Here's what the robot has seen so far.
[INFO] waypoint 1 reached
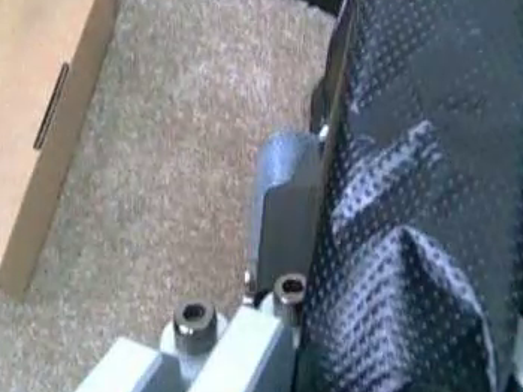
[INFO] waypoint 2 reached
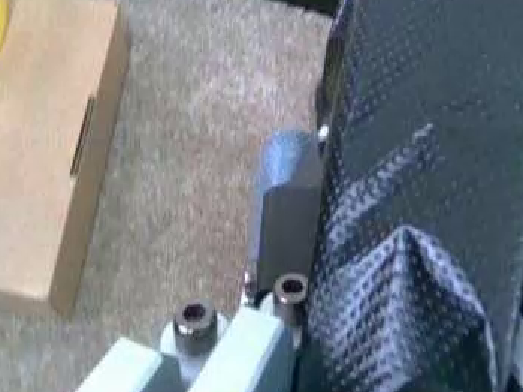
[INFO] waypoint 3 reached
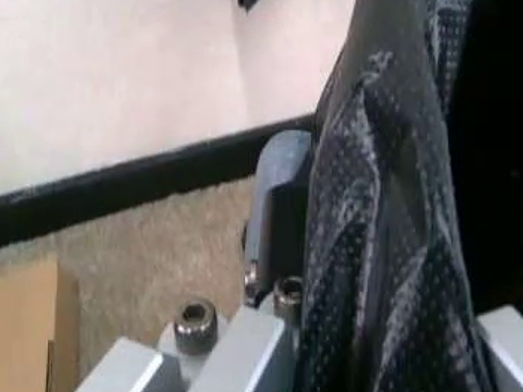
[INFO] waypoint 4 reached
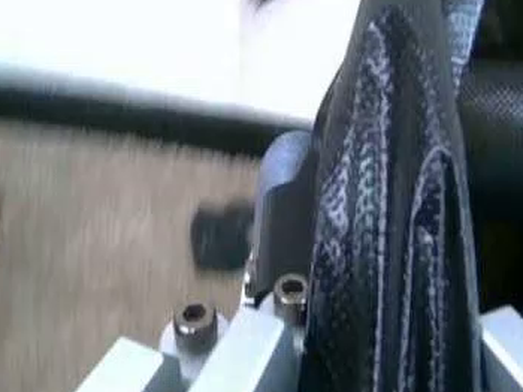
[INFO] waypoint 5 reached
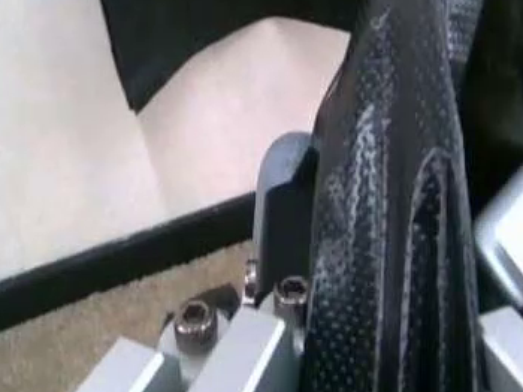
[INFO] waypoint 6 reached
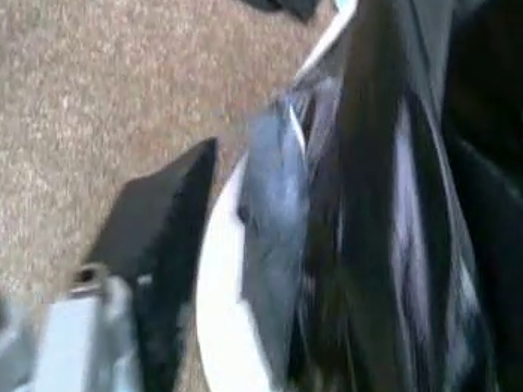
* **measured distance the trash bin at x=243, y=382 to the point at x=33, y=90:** 20.3 cm
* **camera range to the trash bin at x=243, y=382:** 33.4 cm
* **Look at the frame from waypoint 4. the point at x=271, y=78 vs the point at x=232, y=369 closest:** the point at x=232, y=369
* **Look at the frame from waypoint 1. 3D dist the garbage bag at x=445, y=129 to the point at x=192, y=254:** 30.6 cm
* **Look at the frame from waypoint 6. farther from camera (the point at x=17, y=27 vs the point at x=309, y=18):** the point at x=309, y=18
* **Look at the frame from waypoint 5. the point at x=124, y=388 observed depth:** 7.5 cm
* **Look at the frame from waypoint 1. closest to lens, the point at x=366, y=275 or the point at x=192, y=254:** the point at x=366, y=275
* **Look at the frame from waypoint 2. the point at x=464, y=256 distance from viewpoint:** 6.2 cm
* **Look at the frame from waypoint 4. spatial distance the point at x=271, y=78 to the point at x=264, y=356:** 42.5 cm
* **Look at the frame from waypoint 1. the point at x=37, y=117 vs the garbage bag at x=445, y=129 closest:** the garbage bag at x=445, y=129
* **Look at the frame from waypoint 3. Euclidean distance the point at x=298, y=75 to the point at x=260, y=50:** 5.3 cm
